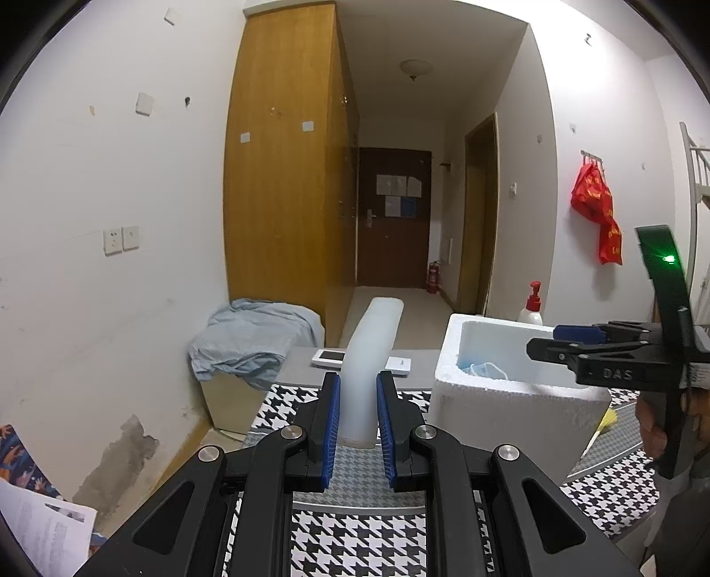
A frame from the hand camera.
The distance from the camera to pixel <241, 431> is 118.8 centimeters.
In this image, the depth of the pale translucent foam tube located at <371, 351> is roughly 13.0 centimeters.
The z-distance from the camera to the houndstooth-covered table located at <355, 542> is 19.6 centimeters.
